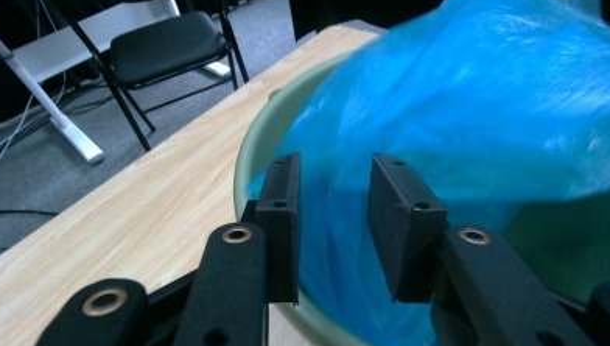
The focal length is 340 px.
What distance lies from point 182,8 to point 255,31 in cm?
46.3

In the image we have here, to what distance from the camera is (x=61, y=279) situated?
1.212ft

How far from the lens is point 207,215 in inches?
15.88

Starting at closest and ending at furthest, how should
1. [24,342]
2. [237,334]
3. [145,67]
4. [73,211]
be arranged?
[237,334] < [24,342] < [73,211] < [145,67]

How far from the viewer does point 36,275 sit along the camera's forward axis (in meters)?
0.38

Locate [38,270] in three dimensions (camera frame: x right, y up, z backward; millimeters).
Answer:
(-304, -111, -382)

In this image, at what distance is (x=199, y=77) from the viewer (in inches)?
69.27

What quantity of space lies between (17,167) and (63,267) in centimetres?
150.8

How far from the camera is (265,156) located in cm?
18.8

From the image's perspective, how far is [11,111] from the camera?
168.4cm

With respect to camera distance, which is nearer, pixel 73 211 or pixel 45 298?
pixel 45 298

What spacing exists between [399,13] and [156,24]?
1.00m

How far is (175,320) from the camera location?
0.210ft

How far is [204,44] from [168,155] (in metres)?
0.74

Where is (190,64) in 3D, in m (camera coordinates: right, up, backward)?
(-0.366, 0.346, -1.078)

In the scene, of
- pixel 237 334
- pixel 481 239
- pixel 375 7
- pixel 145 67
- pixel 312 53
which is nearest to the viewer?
pixel 237 334

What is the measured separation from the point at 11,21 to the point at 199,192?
5.779 ft

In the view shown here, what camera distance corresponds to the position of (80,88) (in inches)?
72.54

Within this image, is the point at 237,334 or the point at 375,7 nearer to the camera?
the point at 237,334

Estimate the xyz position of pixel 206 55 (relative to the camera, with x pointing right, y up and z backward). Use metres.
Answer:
(-0.319, 0.379, -1.087)

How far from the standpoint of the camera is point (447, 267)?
67 millimetres

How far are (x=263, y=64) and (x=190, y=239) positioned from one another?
5.140ft

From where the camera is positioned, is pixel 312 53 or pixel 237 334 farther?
pixel 312 53
